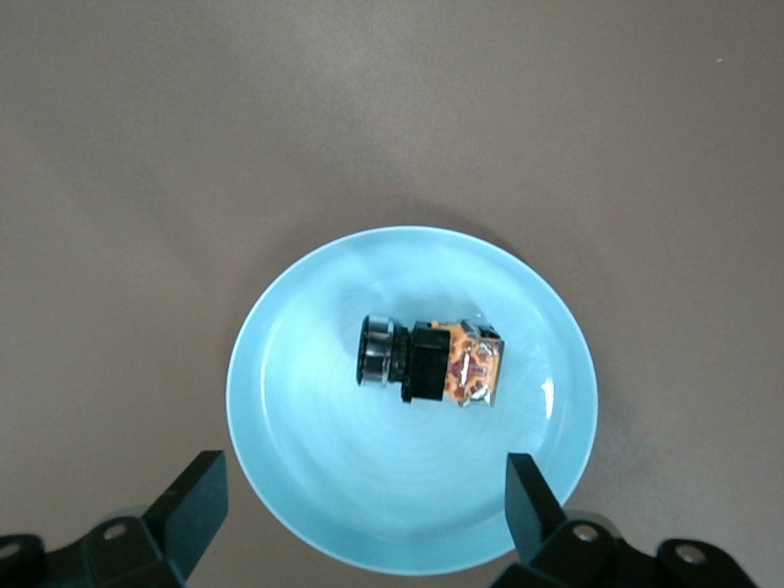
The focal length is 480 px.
Q1. Would moving the gripper ahead by 10 cm carry its fingertips past the switch at 430,363?
A1. yes

Q2. Straight-line distance from the fingertips of the gripper to the plate at 306,489: greater than 6 cm?
A2. yes

Q3. Tell me whether the plate at 306,489 needs to go down or up in the image to reach the switch at 430,363.
A3. up

